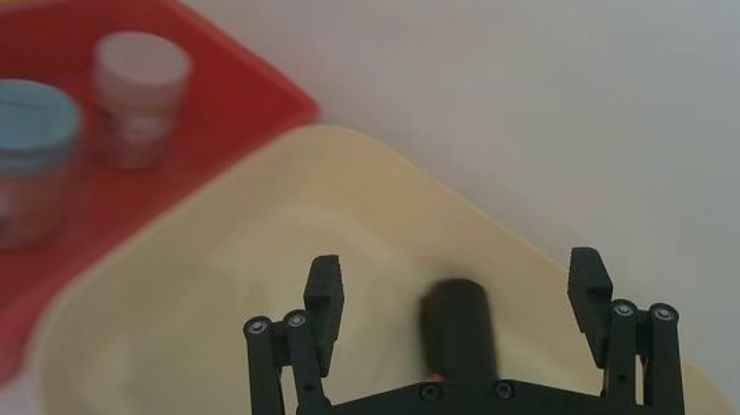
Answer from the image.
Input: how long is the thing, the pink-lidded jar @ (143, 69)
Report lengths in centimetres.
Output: 8.3
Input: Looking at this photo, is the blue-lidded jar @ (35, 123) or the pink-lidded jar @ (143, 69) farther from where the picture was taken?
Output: pink-lidded jar
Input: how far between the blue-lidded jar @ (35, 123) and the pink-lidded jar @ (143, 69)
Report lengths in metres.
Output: 0.070
